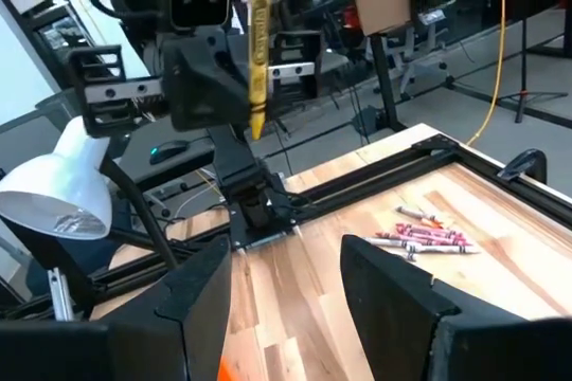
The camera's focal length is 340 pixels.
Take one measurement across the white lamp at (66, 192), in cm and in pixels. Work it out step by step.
Actual size ≈ 12.1 cm
Endpoints: (37, 157), (104, 236)
Apparent size = √((104 - 37)² + (236 - 157)²) = 104 px
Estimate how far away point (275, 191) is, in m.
0.65
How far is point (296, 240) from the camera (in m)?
0.59
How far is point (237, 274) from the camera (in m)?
0.58
